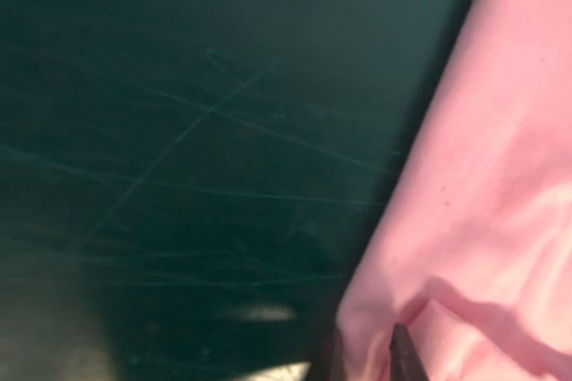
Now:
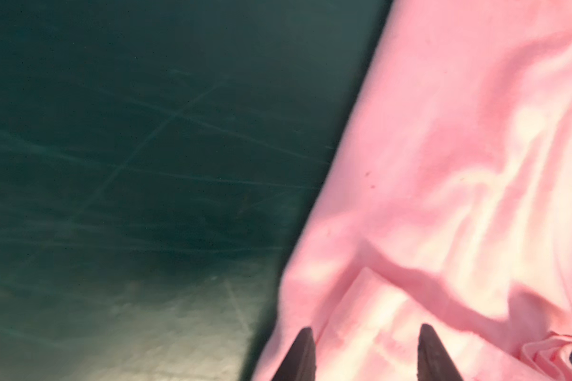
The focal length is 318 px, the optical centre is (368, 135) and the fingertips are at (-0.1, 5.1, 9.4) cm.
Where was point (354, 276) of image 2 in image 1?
[419, 310]
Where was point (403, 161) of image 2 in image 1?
[484, 172]
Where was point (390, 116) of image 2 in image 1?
[473, 116]
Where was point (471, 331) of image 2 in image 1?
[547, 372]
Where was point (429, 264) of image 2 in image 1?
[504, 295]
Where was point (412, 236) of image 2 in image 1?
[489, 263]
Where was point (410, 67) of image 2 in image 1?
[505, 53]
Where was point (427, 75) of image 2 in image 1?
[522, 63]
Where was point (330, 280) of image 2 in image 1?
[391, 316]
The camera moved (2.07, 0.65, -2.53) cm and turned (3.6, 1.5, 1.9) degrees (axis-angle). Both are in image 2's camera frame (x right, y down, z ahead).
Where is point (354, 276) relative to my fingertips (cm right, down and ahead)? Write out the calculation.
In image 1: (419, 310)
Lens distortion: small
Corrected for the turn = (419, 310) rotated by (-3.6, -1.5, -1.9) degrees = (419, 334)
Shift in x = 419 − 354 = 65 px
Pixels from centre = 419 − 368 = 51 px
Depth = (focal length × move right − pixels from centre × move ahead) ÷ shift = (318 × 2.07 − 51 × (-2.53)) ÷ 65 = (658.26 − (-129.03)) ÷ 65 = 787.29 ÷ 65 = 12.1 cm
Right of the camera ≈ -0.5 cm
Down from the camera ≈ 5.0 cm
Offset = (right, down, depth) − fingertips = (-0.5, 5.0, 12.1) − (-0.1, 5.1, 9.4) = (-0.4, -0.1, 2.7) cm
Between the fingers? no
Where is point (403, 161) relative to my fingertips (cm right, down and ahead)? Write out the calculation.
In image 1: (484, 172)
Lens distortion: small
Corrected for the turn = (484, 172) rotated by (-3.6, -1.5, -1.9) degrees = (477, 188)
Shift in x = 477 − 403 = 74 px
Pixels from centre = 477 − 368 = 109 px
Depth = (focal length × move right − pixels from centre × move ahead) ÷ shift = (318 × 2.07 − 109 × (-2.53)) ÷ 74 = (658.26 − (-275.77)) ÷ 74 = 934.03 ÷ 74 = 12.6 cm
Right of the camera = (x − centre x) × depth ÷ focal length = (403 − 368) × 12.6 ÷ 318 = 1.4 cm
Down from the camera = (y − centre y) × depth ÷ focal length = (161 − 135) × 12.6 ÷ 318 = 1.0 cm
Offset = (right, down, depth) − fingertips = (1.4, 1.0, 12.6) − (-0.1, 5.1, 9.4) = (1.5, -4.1, 3.2) cm
Between the fingers? no
